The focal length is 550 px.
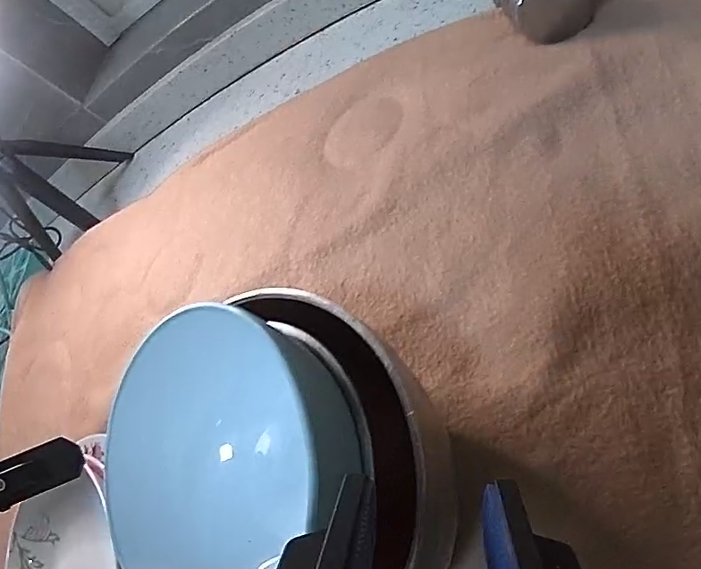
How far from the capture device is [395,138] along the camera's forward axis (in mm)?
295

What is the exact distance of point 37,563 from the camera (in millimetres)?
301

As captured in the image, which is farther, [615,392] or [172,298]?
[172,298]

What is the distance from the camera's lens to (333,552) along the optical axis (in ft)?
0.282

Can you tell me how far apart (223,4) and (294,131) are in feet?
0.672

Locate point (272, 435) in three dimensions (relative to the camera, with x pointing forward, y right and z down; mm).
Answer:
(140, -21, 39)

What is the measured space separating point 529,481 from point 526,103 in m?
0.178

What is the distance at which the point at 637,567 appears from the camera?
14.9cm

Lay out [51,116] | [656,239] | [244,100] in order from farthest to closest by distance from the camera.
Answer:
[51,116] → [244,100] → [656,239]

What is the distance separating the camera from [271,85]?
0.474 meters

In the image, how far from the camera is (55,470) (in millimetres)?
196

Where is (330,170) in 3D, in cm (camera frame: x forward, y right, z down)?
(31.5, -1.2, -6.6)

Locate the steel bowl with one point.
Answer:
(421, 476)

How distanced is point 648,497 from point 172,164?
49.5 centimetres

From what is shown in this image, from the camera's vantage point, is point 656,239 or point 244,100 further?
point 244,100

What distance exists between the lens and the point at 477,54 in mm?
287

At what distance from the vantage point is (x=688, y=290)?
17.7cm

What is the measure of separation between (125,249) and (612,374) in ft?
1.242
